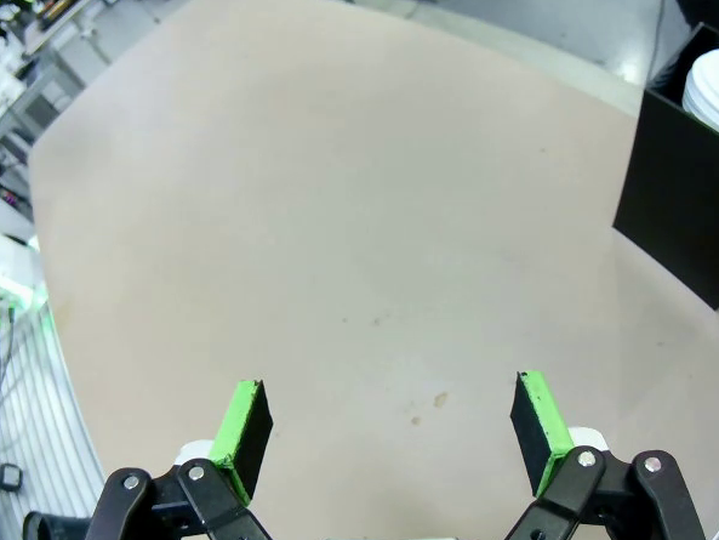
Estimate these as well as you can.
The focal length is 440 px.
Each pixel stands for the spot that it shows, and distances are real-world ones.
How far is point (277, 256) located from point (698, 370)? No need to be exact. Answer in a sentence.

In the real scene, point (277, 256) and point (698, 370) are separated by 36 cm, point to point.

How far is point (597, 165) located from point (222, 157)? No need to be exact. Answer in a sentence.

In the real scene, point (597, 165) and point (222, 157) are separated by 40 cm, point to point.

How far is point (585, 276) located from point (696, 250)? No need to be exact. Answer in a sentence.

In the real scene, point (585, 276) and point (696, 250) are separated by 9 cm, point to point.

Camera-to-point (698, 370) range? No need to be exact. Tell me briefly.

Point (698, 370) has a depth from the camera of 24 cm.

Is point (222, 157) more than 40 cm from where the picture was taken? Return a boolean.

true

is point (585, 276) further away than 70 cm from cam
Return a boolean.

false

Estimate depth: point (327, 54). No need to be exact. Tell me briefly.

Looking through the camera, point (327, 54) is about 52 cm away.

